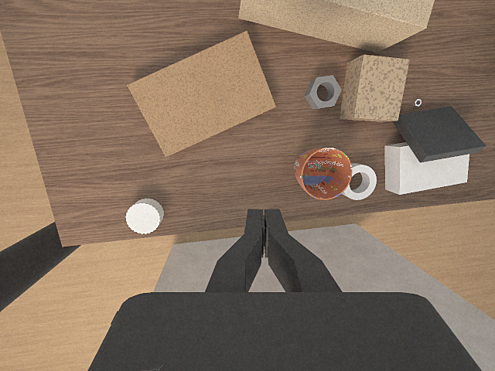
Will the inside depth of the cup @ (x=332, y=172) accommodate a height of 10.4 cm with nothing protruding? No
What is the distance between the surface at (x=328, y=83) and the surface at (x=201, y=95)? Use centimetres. 16.7 cm
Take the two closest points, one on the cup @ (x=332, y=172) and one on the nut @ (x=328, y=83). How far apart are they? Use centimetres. 5.3 cm
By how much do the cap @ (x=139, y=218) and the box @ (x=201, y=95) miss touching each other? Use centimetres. 6.8 cm
